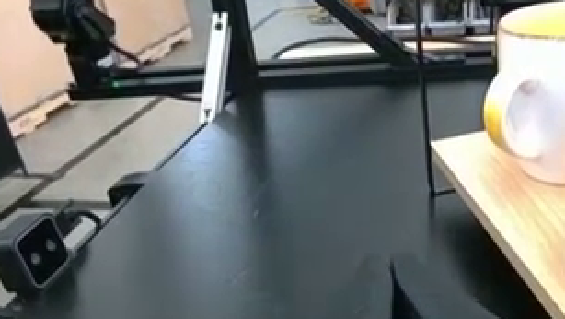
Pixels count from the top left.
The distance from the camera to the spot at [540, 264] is 309 millimetres.
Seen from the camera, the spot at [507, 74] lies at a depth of 350 millimetres.
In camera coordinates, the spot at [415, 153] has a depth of 553 millimetres.
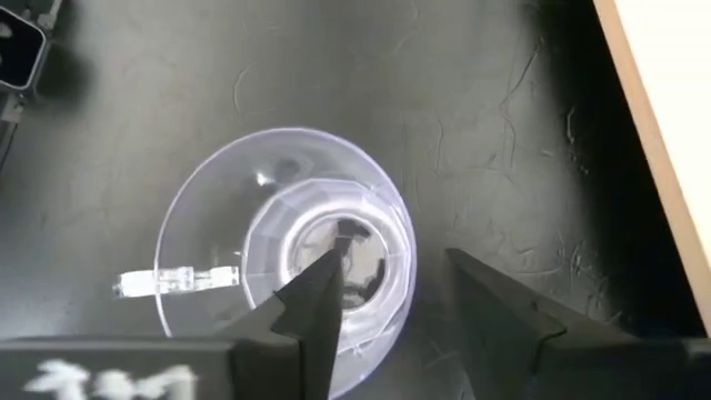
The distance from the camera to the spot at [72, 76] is 230 millimetres.
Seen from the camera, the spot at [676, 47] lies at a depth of 121 millimetres.
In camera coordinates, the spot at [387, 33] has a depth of 193 millimetres.
